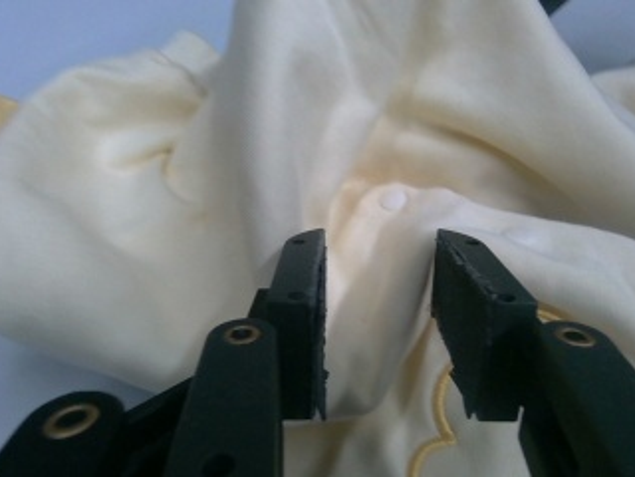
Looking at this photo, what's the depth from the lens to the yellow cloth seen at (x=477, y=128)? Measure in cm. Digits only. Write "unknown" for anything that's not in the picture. 14.9
